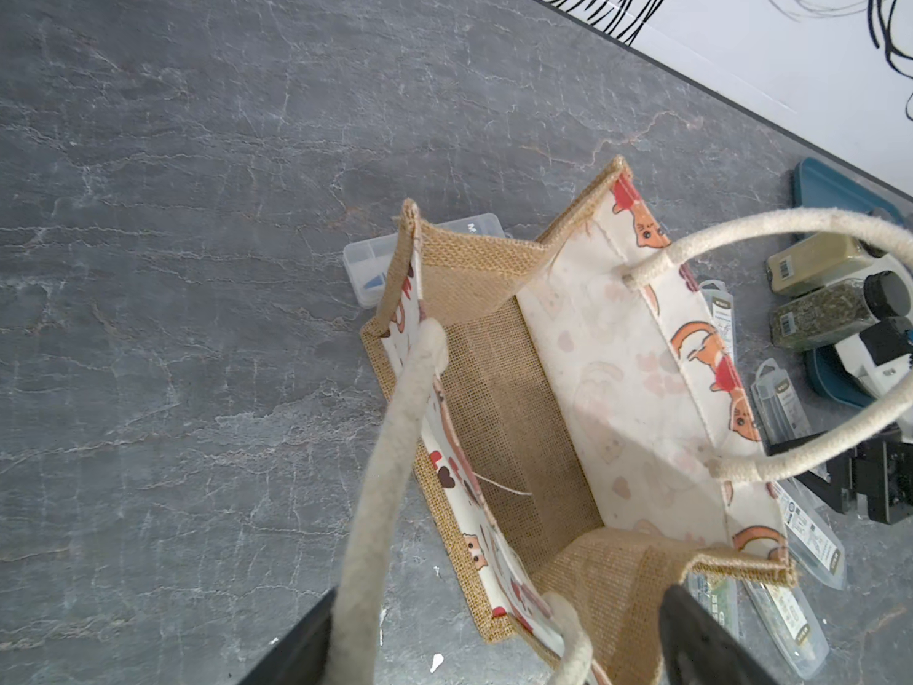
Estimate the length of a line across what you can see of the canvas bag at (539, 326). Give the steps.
Actual span ≈ 21.4 cm
Opposite edges: (399, 229), (767, 485)
Apparent span = √((767 - 399)² + (485 - 229)²) = 448 px
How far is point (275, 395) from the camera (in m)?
0.27
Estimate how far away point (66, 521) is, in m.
0.22
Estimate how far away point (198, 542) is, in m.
0.23
